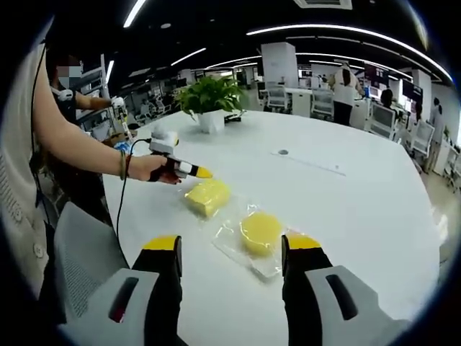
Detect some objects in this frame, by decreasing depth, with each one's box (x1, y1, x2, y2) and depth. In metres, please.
- gray mesh chair: [156, 97, 171, 115], 4.857 m
- gray mesh chair: [267, 85, 288, 112], 2.924 m
- gray mesh chair: [311, 89, 334, 120], 2.434 m
- white plant pot: [197, 110, 226, 134], 0.788 m
- green potted plant: [176, 76, 243, 133], 0.686 m
- yellow sponge block: [186, 179, 230, 218], 0.345 m
- yellow sponge block: [241, 212, 282, 257], 0.251 m
- clear plastic bag: [212, 196, 287, 280], 0.249 m

